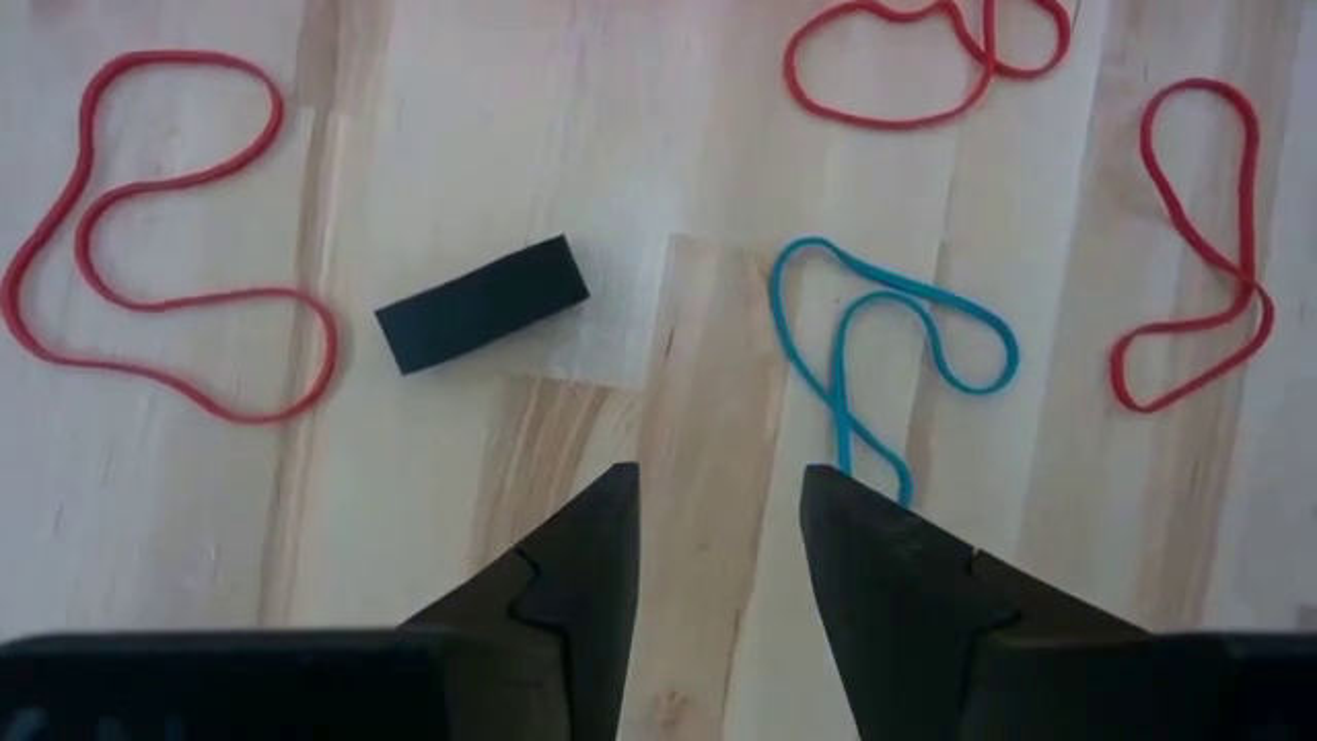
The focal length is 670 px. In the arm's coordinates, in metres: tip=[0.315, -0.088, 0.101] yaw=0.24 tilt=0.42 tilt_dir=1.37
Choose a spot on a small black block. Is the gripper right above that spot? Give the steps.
Small black block: pixel (484, 301)
Spot straight below the gripper: (640, 449)
Error right in the picture ≈ -0.045 m
Error up in the picture ≈ 0.041 m
Picture right, in the arm's axes = (cos(yaw), sin(yaw)) = (cos(0.24), sin(0.24)) = (0.971, 0.238)
Picture up, in the arm's axes = (-sin(yaw), cos(yaw)) = (-0.238, 0.971)
Move = error right · picture right + error up · picture up = -0.045 · (0.971, 0.238) + 0.041 · (-0.238, 0.971) = (-0.053, 0.029) m
New position = tip + move = (0.315, -0.088) + (-0.053, 0.029) = (0.262, -0.059) m
Length of the move = √((-0.053)² + 0.029²) = 0.060 m
Lined up (within 0.02 m)? 0.060 ≥ 0.02, so no
